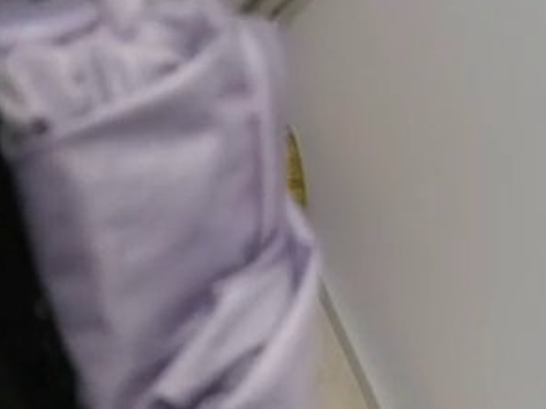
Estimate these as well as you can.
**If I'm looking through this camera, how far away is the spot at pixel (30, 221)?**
The spot at pixel (30, 221) sits about 95 millimetres away.

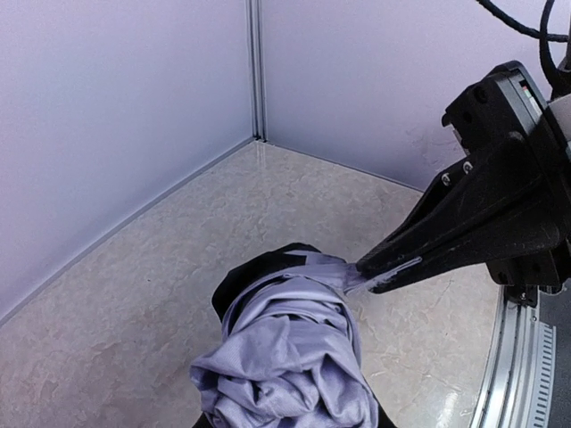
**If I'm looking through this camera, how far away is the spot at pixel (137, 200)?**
The spot at pixel (137, 200) sits about 666 millimetres away.

